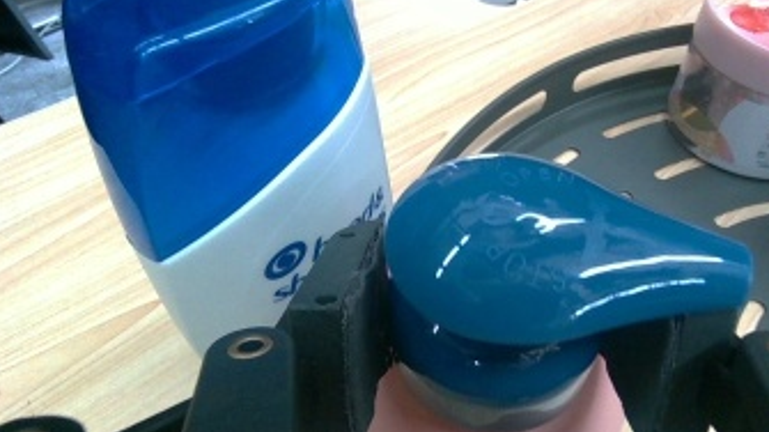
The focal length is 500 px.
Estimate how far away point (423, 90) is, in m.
0.32
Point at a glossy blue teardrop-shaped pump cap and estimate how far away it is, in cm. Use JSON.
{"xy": [536, 263], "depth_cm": 7.6}
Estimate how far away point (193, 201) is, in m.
0.08
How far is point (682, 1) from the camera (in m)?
0.38
